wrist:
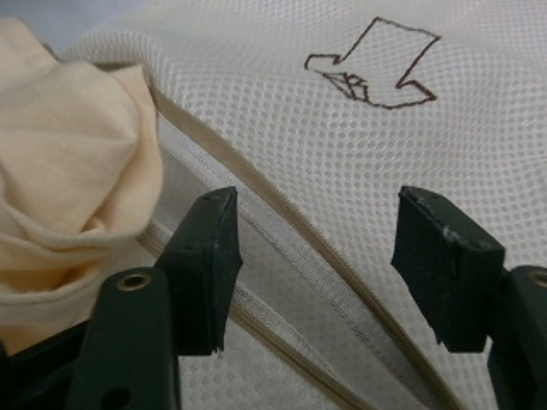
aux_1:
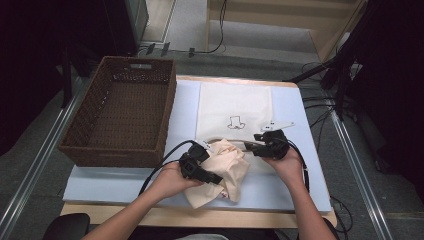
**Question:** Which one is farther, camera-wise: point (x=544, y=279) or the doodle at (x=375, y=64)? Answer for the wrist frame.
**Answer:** The doodle at (x=375, y=64).

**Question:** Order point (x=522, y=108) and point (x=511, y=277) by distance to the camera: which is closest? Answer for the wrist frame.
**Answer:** Point (x=511, y=277).

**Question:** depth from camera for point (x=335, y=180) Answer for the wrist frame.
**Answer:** Approx. 13.6 cm.

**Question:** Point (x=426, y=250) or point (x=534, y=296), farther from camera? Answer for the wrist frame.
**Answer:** Point (x=426, y=250).

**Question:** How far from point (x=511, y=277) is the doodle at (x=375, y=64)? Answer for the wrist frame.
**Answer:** Approx. 12.6 cm.

